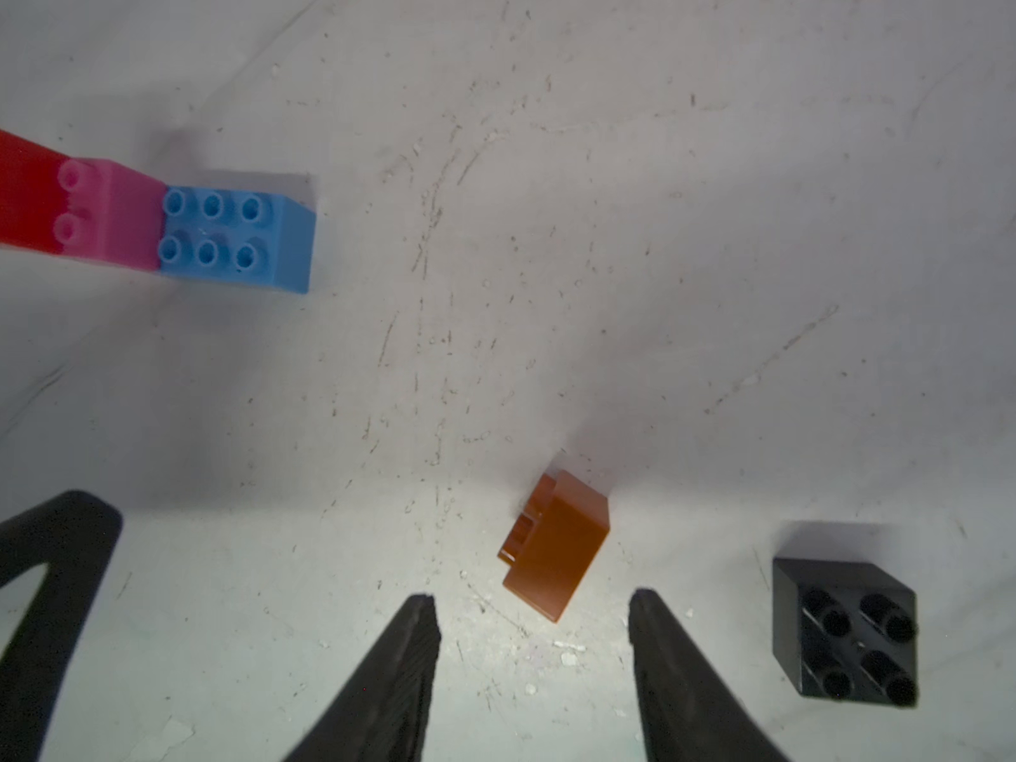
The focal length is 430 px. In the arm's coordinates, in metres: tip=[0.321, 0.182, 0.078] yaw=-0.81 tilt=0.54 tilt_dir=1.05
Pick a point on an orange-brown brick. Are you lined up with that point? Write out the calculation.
Orange-brown brick: pixel (556, 544)
Spot straight below the gripper: (549, 561)
Offset right in the image: about 0.003 m
Offset up in the image: about 0.004 m
Image right, in the arm's axes = (cos(yaw), sin(yaw)) = (cos(-0.81), sin(-0.81)) = (0.689, -0.724)
Image up, in the arm's axes = (-sin(yaw), cos(yaw)) = (0.724, 0.689)
Move = offset right * image right + offset up * image up = 0.003 * (0.689, -0.724) + 0.004 * (0.724, 0.689) = (0.005, 0.001) m
Goal = tip + move = (0.321, 0.182) + (0.005, 0.001) = (0.326, 0.183) m
Length of the move = sqrt(0.005^2 + 0.001^2) = 0.005 m
Lined up (within 0.02 m)? 0.005 < 0.02, so yes
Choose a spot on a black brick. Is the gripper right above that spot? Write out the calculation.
Black brick: pixel (846, 630)
Spot straight below the gripper: (549, 561)
Offset right in the image: about 0.085 m
Offset up in the image: about -0.017 m
Image right, in the arm's axes = (cos(yaw), sin(yaw)) = (cos(-0.81), sin(-0.81)) = (0.689, -0.724)
Image up, in the arm's axes = (-sin(yaw), cos(yaw)) = (0.724, 0.689)
Move = offset right * image right + offset up * image up = 0.085 * (0.689, -0.724) + (-0.017) * (0.724, 0.689) = (0.046, -0.073) m
Goal = tip + move = (0.321, 0.182) + (0.046, -0.073) = (0.367, 0.109) m
Length of the move = sqrt(0.046^2 + (-0.073)^2) = 0.086 m
Lined up (within 0.02 m)? 0.086 >= 0.02, so no
